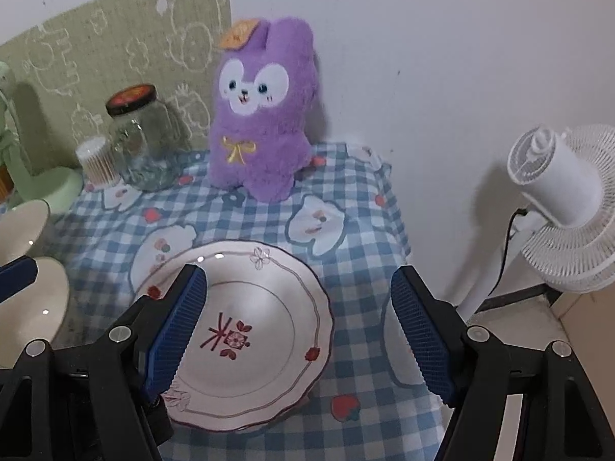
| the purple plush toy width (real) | 11 cm |
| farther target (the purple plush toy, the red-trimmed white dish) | the purple plush toy |
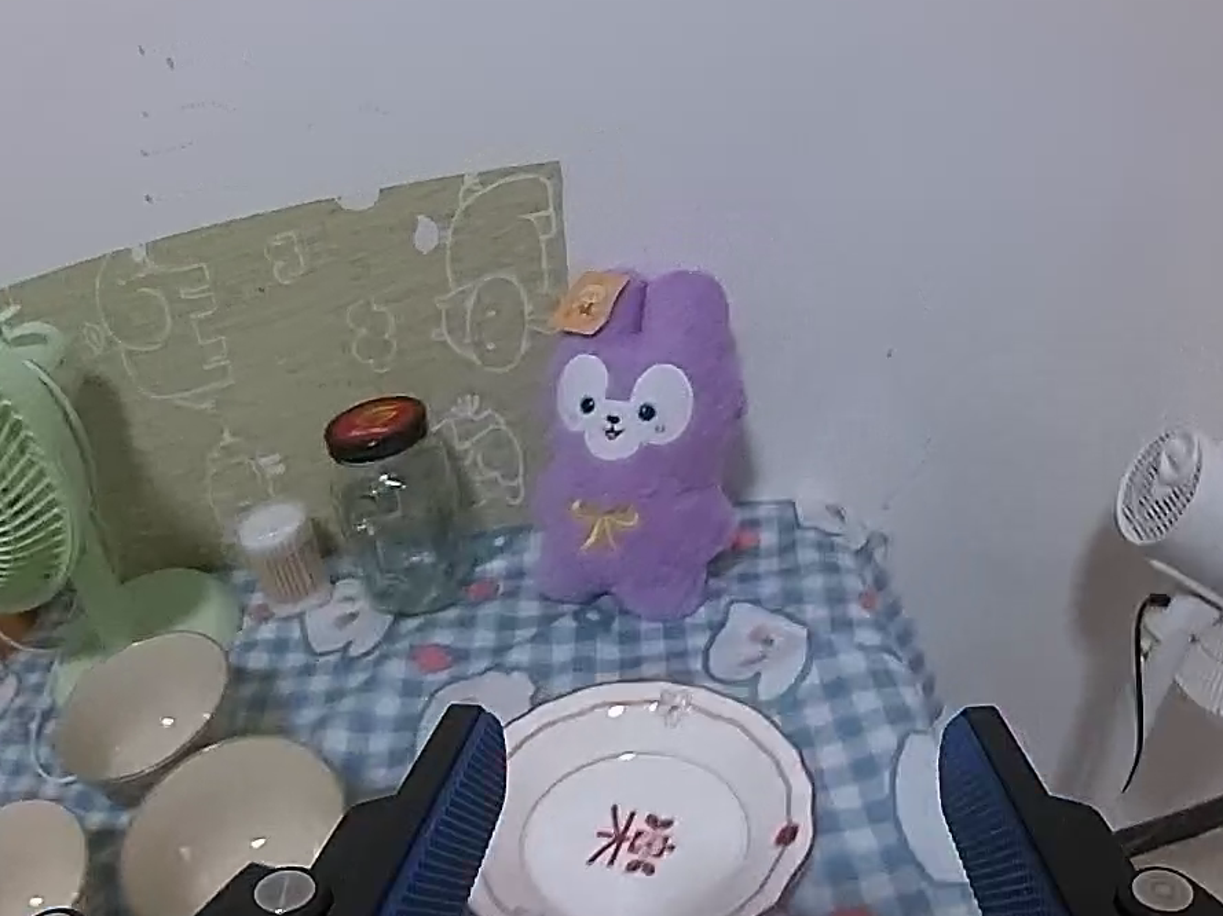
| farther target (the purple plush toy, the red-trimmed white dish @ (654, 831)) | the purple plush toy |
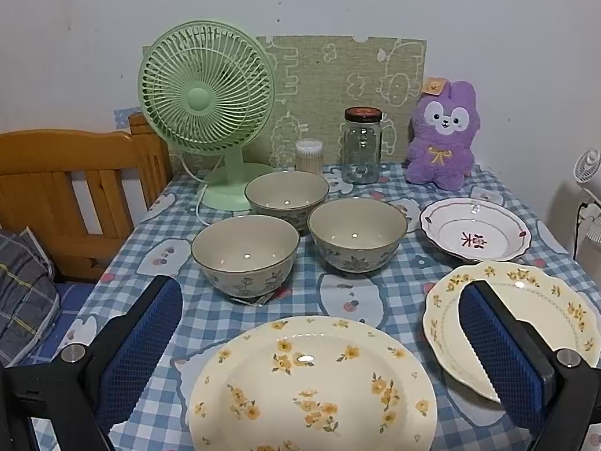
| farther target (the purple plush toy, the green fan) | the purple plush toy |
